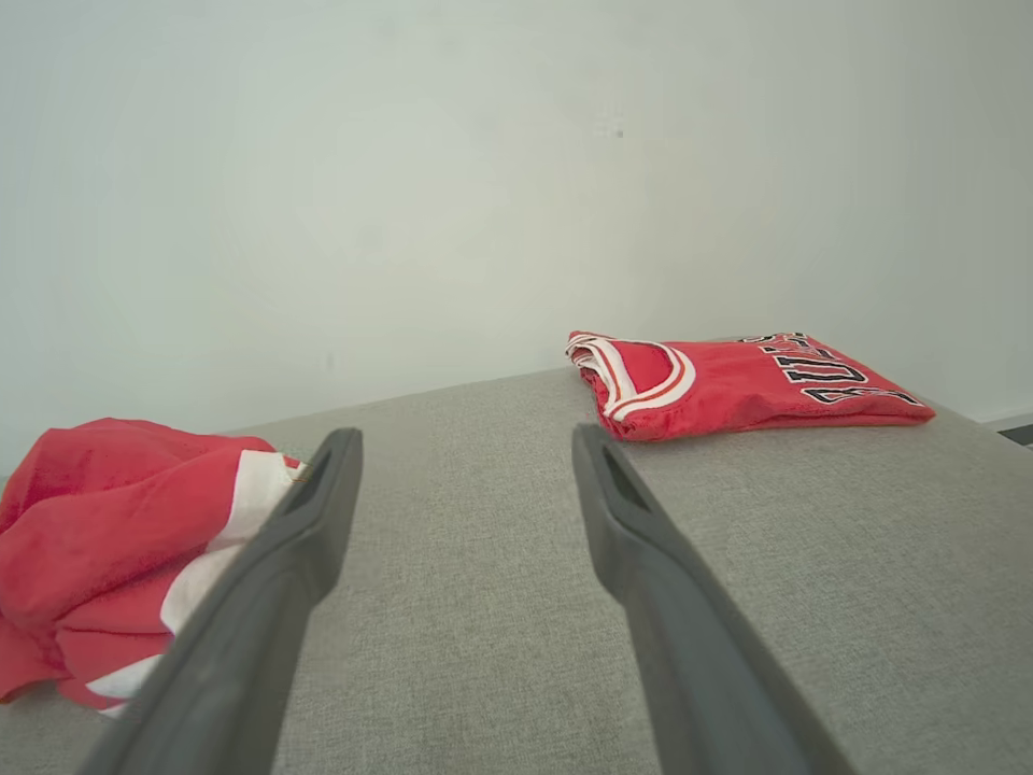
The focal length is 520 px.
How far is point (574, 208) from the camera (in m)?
0.605
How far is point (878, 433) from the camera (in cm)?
32.7
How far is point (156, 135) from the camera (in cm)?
53.8
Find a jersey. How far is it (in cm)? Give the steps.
Pixel: (744, 381)
Edges: (590, 386), (900, 388)
Apparent size = sqrt((900 - 590)^2 + (388 - 386)^2) = 310 px
Physical size ≈ 21.0 cm
Depth = focal length * physical size / apparent size = 520 * 21.0 / 310 = 35.2 cm
